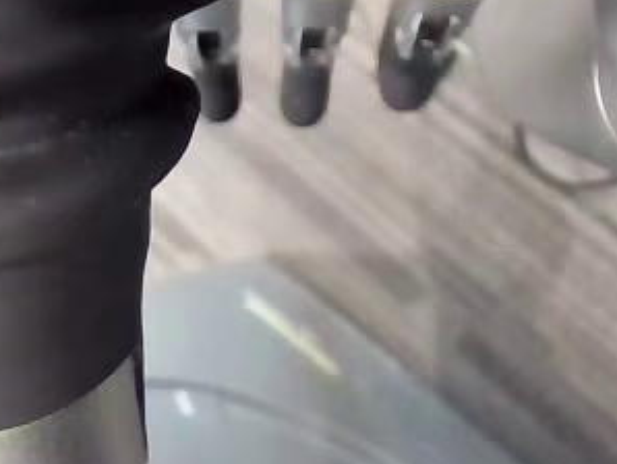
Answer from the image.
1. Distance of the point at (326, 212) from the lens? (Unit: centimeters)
about 65.3 cm
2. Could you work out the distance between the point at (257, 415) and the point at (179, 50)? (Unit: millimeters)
about 258 mm
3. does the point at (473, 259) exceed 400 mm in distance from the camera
yes
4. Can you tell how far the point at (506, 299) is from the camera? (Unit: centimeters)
about 60.8 cm
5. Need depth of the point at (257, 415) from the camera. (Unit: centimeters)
about 36.8 cm
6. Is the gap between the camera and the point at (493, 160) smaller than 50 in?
yes
